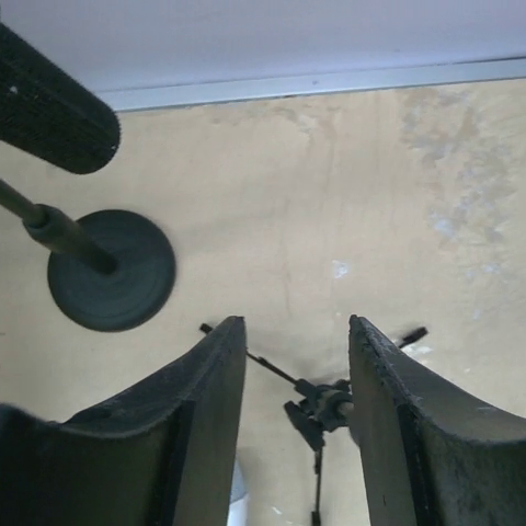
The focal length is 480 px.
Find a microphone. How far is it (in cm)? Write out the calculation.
Pixel: (27, 104)
Endpoints: (17, 147), (67, 75)
Size in pixels = √((67 - 17)² + (147 - 75)²) = 88 px
Physical size ≈ 3.5 cm
Depth = focal length × physical size / size in pixels = 480 × 3.5 / 88 = 19.1 cm
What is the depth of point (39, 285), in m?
0.42
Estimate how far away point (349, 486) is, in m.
0.40
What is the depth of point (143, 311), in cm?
40.9
